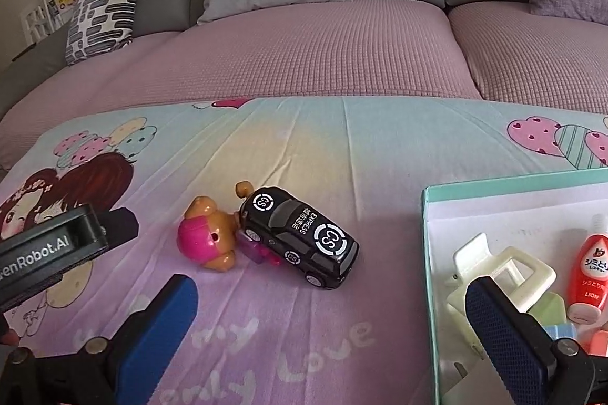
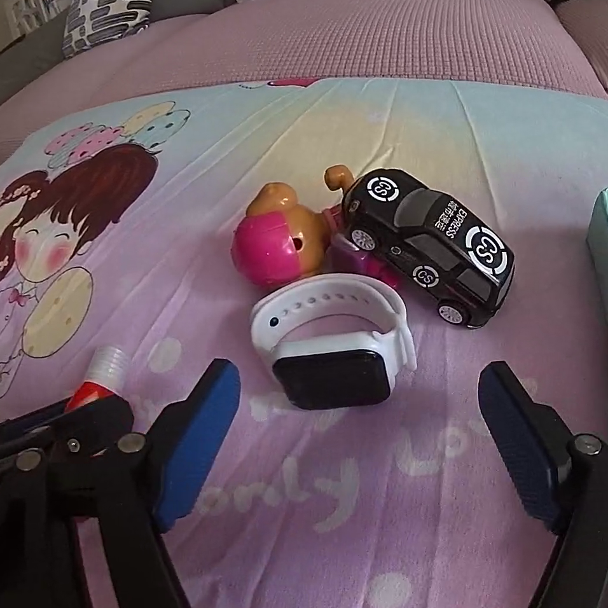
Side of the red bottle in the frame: left.
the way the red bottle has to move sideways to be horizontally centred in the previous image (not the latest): left.
